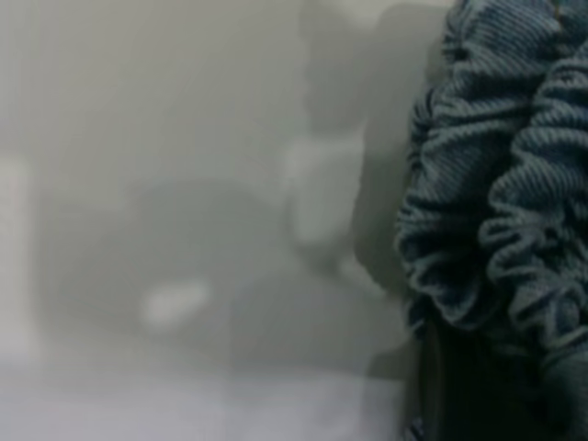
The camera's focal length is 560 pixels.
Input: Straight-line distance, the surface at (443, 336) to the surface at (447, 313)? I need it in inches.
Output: My estimate is 0.3 inches.
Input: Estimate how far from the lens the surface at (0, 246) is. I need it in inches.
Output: I'd say 4.4 inches.
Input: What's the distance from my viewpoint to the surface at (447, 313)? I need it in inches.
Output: Its depth is about 4.3 inches.
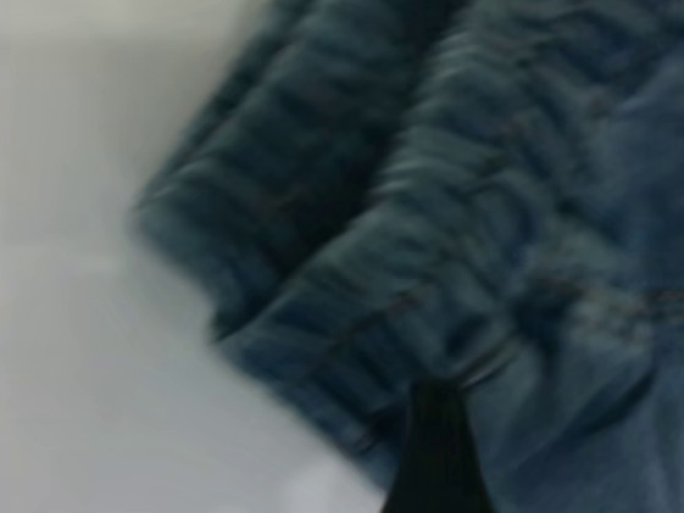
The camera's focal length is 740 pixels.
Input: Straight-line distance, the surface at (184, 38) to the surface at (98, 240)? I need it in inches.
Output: My estimate is 2.4 inches.
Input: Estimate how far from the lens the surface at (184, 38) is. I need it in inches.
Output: I'd say 8.3 inches.
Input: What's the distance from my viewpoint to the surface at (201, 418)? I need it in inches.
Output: Its depth is about 8.6 inches.
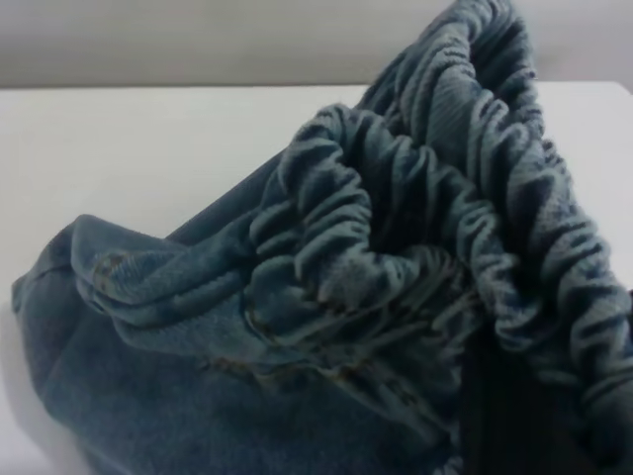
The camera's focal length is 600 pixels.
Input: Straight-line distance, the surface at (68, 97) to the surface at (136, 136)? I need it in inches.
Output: My estimate is 1.8 inches.
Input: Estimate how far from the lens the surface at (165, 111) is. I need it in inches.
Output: I'd say 16.4 inches.
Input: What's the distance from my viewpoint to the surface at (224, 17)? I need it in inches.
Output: Its depth is about 18.3 inches.
